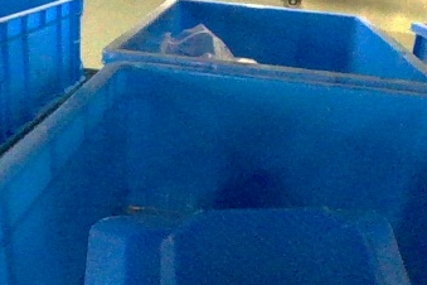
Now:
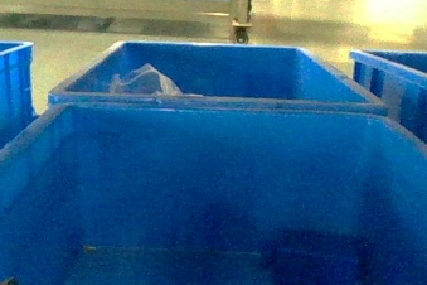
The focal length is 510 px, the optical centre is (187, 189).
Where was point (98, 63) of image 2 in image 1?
[152, 21]
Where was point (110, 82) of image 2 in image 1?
[161, 40]
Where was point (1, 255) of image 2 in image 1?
[55, 213]
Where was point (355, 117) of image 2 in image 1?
[417, 98]
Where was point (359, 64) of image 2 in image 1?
[421, 38]
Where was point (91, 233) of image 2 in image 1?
[135, 194]
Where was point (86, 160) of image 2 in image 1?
[136, 121]
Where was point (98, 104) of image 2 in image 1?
[152, 65]
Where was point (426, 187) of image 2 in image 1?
out of view
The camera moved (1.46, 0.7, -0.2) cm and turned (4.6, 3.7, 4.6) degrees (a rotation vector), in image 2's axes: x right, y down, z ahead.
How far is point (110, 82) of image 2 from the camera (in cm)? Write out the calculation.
In image 1: (161, 40)
Lens distortion: small
Without the rotation = (161, 40) rotated by (-4.6, -3.7, -4.6) degrees = (119, 87)
Parallax in x = 119 - 110 = 9 px, too small to triangulate
Estimated depth: about 75.9 cm
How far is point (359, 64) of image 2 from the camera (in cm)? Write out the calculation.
In image 1: (421, 38)
Lens distortion: small
Without the rotation = (421, 38) rotated by (-4.6, -3.7, -4.6) degrees = (367, 69)
Parallax in x = 367 - 359 = 8 px, too small to triangulate
Estimated depth: about 88.9 cm
